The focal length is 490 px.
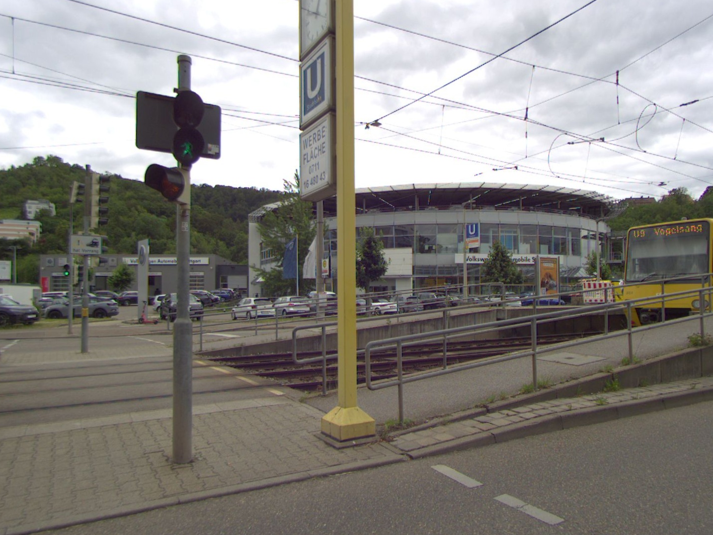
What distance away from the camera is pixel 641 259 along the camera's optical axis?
16.3 metres

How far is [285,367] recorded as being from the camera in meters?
10.3

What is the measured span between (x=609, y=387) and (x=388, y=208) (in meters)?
49.8

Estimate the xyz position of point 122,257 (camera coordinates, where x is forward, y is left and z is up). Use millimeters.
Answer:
(74157, 35768, 1422)

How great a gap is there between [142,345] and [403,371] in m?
8.24

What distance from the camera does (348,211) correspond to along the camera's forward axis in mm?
4852

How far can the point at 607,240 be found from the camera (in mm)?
67191

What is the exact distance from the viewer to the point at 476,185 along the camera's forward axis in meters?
55.9

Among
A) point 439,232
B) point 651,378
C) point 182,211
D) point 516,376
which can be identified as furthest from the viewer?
point 439,232

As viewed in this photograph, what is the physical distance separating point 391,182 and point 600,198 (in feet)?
95.9

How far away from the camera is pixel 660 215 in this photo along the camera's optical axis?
49.3 ft

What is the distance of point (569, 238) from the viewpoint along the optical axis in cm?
6955

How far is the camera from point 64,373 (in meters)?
8.91

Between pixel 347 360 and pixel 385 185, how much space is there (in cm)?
5077

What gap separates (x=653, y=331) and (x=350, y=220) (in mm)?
7631

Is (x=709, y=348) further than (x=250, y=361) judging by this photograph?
No

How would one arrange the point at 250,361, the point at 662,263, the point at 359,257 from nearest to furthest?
the point at 250,361, the point at 662,263, the point at 359,257

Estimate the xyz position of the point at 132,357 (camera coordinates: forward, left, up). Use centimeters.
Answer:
(1099, 510, -198)

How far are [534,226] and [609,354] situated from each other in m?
50.7

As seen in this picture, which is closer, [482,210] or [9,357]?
[9,357]

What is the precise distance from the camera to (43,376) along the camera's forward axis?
28.3ft

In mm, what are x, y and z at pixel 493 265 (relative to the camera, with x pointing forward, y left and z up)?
(40050, -11126, 180)
